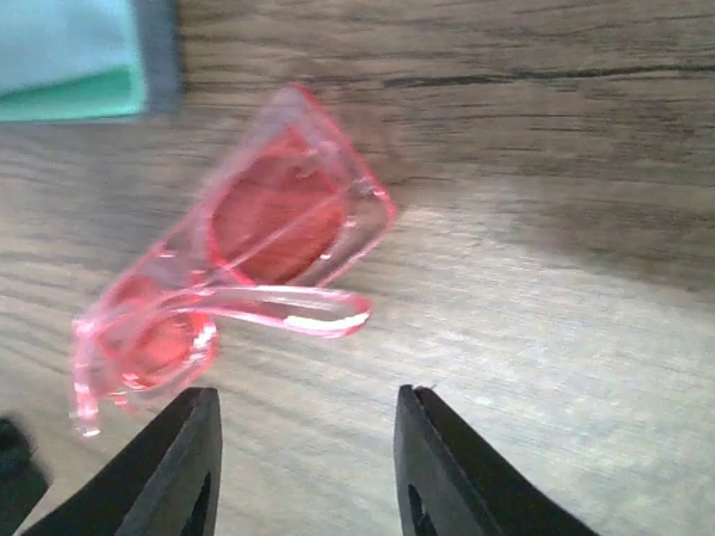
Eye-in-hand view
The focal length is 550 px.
For alignment with the teal cloth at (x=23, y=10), what lateral step should the arm take? -> left by 9 cm
Would the teal cloth remain out ahead of the end effector after it moves 20 cm forward? -> no
